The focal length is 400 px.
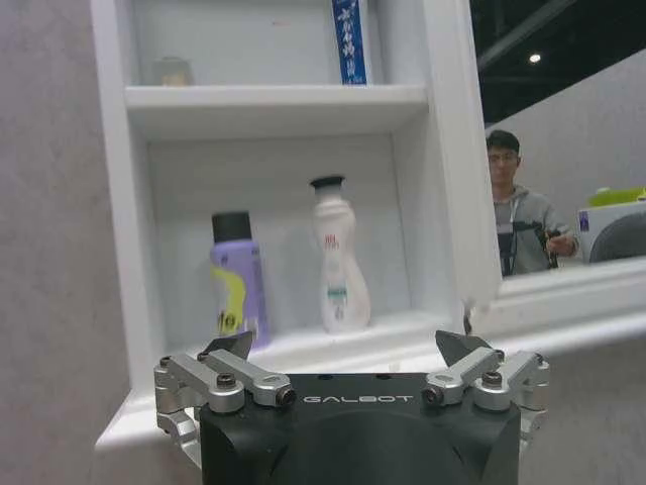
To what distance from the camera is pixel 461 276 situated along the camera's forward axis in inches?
14.02

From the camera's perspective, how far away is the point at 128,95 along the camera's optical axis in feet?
1.01

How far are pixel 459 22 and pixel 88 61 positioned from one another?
365 millimetres

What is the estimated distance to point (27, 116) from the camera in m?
0.38

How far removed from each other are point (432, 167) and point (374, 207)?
97mm

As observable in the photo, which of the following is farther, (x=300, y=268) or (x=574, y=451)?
(x=574, y=451)

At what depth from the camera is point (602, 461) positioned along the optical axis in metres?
0.53

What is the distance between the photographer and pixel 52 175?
1.260 ft

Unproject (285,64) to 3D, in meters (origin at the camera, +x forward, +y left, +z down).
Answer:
(0.426, 0.043, -0.199)

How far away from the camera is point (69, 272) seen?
1.257ft

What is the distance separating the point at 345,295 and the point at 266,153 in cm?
17.9

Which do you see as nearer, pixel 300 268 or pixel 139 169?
pixel 139 169

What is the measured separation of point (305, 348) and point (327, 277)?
0.07 meters

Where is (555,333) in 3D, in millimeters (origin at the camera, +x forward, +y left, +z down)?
(379, -222, 82)

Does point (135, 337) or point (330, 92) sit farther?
point (330, 92)

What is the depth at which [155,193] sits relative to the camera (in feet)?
1.31

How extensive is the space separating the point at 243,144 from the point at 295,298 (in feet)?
0.57

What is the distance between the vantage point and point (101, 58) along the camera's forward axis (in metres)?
0.30

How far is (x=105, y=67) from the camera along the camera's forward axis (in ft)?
0.99

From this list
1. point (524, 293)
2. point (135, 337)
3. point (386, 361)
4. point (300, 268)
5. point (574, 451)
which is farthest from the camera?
point (574, 451)

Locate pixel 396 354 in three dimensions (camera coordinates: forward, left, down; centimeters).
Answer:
(35.0, -6.3, 9.3)

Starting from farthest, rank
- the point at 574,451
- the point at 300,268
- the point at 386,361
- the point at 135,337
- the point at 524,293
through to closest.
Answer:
the point at 574,451 > the point at 300,268 > the point at 524,293 > the point at 386,361 > the point at 135,337

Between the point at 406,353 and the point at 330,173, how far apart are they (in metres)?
0.21
